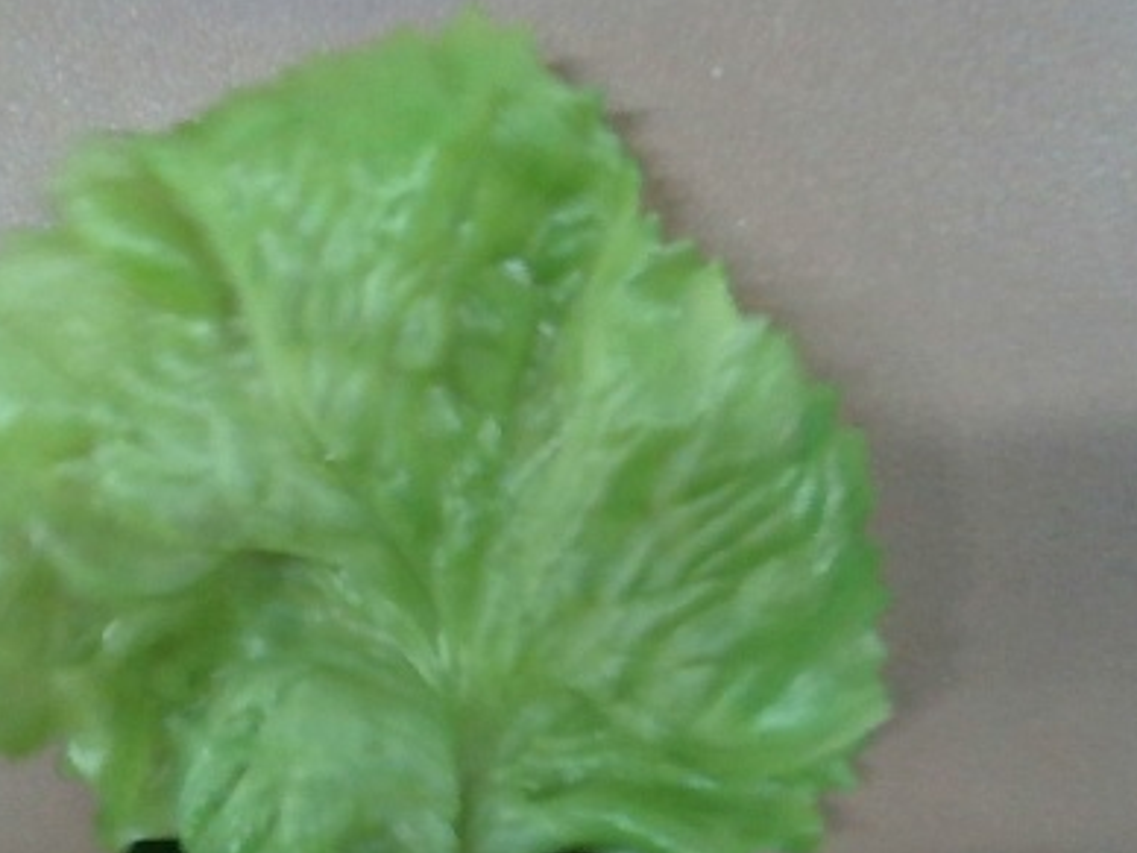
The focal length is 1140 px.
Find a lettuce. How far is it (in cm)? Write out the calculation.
Location: (367, 493)
Edge pixels: (102, 827), (745, 317)
Size in the image = sqrt((745 - 102)**2 + (827 - 317)**2) = 821 px
Real size ~ 10.1 cm
Distance from the camera = focal length * real size / size in the image = 1140 * 10.1 / 821 = 14.0 cm
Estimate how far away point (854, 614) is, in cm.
13.1
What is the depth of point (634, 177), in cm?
13.8
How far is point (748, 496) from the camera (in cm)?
13.0
